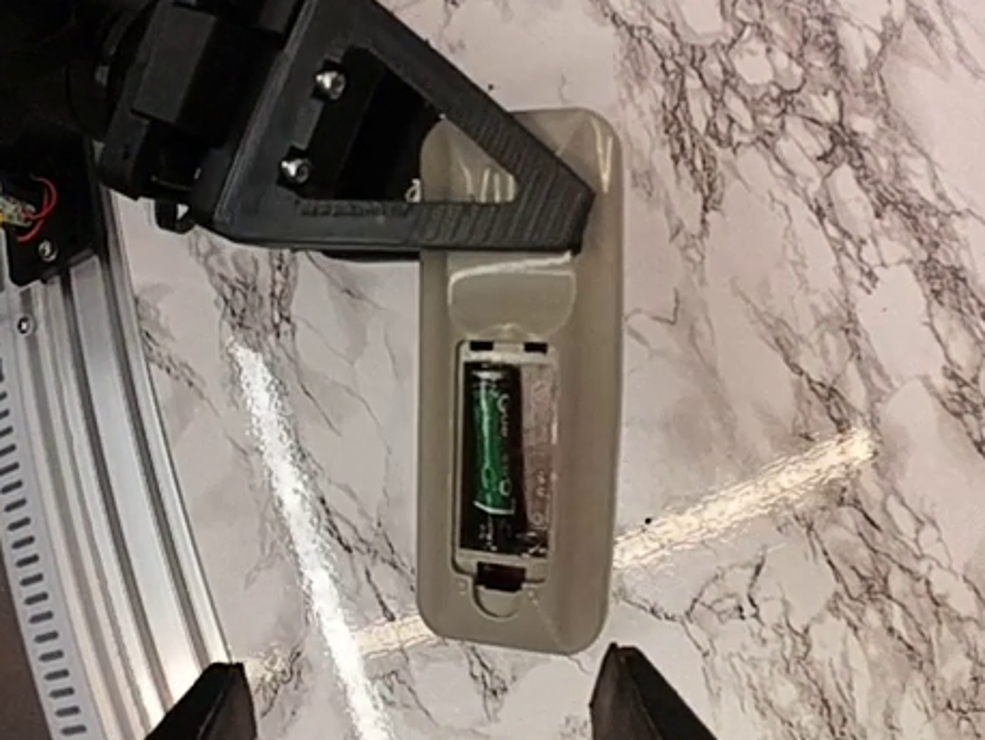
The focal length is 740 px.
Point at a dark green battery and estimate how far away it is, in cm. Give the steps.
Position in the image: (493, 383)
Opposite edges: (494, 364), (494, 515)
Size in the image = 515 - 364 = 151 px
True size: about 3.6 cm
Distance = focal length * true size / size in the image = 740 * 3.6 / 151 = 17.6 cm
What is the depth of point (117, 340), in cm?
38.9
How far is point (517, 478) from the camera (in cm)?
16.9
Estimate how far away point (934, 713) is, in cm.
25.3
